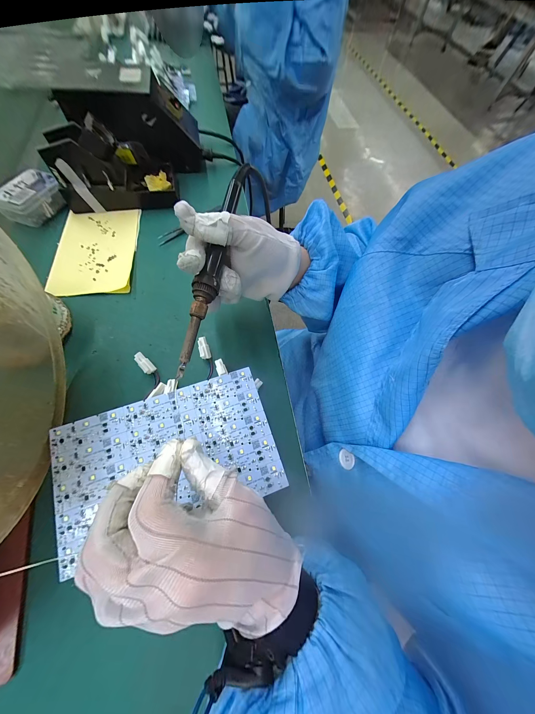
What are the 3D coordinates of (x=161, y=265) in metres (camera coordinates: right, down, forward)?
(-0.153, -0.133, 0.332)

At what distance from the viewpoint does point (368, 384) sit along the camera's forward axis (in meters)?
0.213

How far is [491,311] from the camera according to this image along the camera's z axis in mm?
128

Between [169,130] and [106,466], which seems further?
[169,130]

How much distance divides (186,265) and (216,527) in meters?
0.168

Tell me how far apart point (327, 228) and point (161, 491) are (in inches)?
9.86

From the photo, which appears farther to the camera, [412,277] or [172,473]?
[412,277]

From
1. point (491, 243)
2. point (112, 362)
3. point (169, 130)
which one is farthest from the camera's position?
point (169, 130)

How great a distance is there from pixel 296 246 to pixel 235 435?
19.1 cm

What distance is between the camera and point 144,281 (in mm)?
319

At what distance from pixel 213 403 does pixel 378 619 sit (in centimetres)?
19.1

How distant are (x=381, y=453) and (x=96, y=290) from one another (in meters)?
0.379

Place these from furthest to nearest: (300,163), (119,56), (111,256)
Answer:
(300,163), (119,56), (111,256)

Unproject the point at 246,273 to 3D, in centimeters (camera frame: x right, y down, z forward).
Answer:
(-2.1, -8.1, 22.3)

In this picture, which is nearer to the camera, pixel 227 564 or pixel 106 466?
pixel 227 564

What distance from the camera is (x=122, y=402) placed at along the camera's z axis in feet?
0.802

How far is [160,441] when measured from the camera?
21.5 centimetres

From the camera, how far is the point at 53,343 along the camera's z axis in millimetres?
230

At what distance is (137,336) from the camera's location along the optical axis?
282mm

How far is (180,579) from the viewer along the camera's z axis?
10.5cm

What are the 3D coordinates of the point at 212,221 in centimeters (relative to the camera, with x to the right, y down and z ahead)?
(-4.3, -10.6, 17.9)

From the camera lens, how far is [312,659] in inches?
4.91
